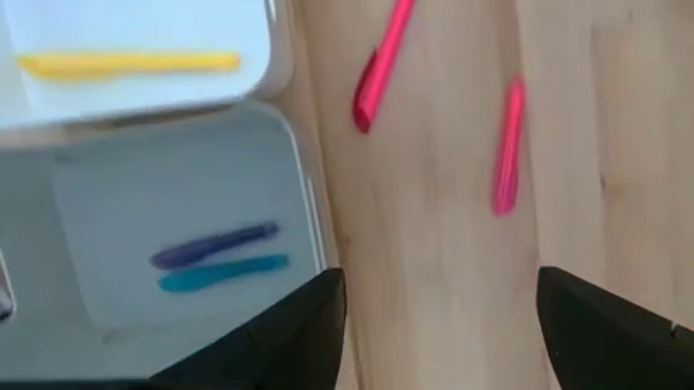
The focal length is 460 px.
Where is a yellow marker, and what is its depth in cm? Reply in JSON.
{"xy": [129, 60], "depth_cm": 29.3}
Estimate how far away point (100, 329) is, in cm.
32.3
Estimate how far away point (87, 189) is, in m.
0.31
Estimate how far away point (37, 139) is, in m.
0.25
